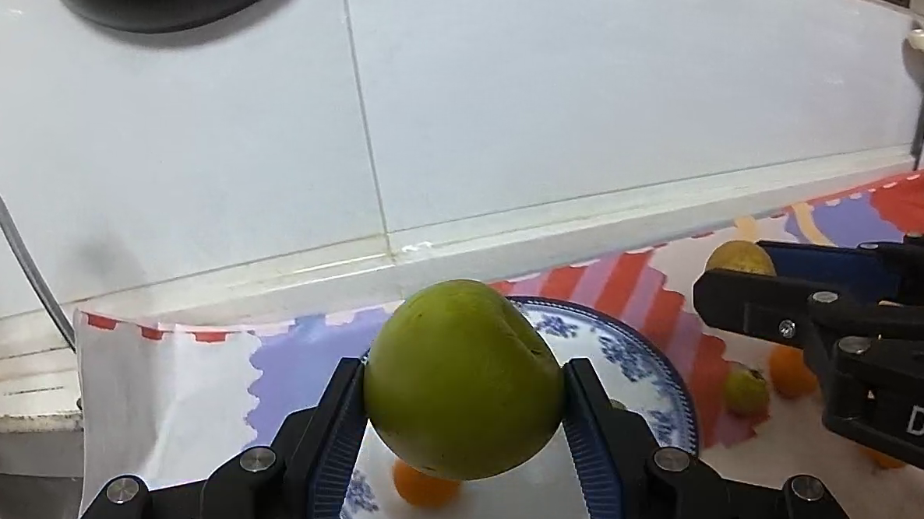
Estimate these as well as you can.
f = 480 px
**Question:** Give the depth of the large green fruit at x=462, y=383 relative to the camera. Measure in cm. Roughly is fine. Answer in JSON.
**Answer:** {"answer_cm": 10}

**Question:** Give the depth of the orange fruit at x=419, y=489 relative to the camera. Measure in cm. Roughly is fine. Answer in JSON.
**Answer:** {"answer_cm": 21}

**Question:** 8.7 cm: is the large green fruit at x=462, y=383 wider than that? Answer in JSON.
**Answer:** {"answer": false}

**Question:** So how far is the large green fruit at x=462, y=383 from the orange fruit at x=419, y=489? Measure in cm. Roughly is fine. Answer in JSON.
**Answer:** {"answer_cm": 15}

